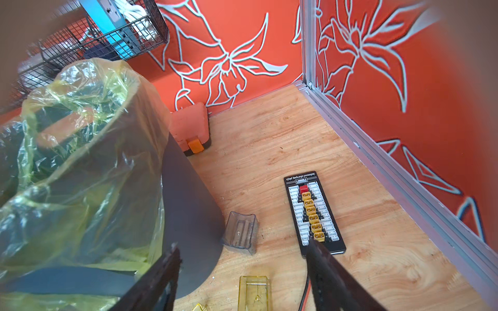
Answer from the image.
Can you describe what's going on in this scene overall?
A camera looks down at a light wood-grain surface bordered by red-orange panels with white floral line drawings. A dark bin with a plastic liner stands on the left, with a wire basket behind it, and a black panel with rows of white and yellow parts lies on the wood along with a few small items. Dark gripper fingers poke in at the bottom edge.

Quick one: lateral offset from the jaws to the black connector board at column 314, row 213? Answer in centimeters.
Around 12.4 cm to the right.

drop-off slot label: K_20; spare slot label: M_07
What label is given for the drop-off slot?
K_20

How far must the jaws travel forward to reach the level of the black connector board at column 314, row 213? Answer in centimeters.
Close to 17.0 cm.

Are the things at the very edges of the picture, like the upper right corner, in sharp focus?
No, there are blurry patches there

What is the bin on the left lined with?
A translucent yellowish plastic bag

